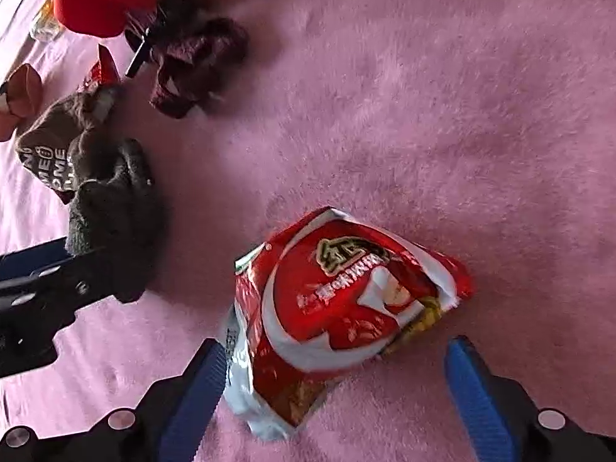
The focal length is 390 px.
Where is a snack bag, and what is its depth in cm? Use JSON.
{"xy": [337, 313], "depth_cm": 11.9}
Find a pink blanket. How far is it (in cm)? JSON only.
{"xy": [557, 105], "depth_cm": 12.3}
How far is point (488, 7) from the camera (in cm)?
13.1
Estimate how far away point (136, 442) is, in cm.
6.9
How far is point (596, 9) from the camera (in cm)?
11.3
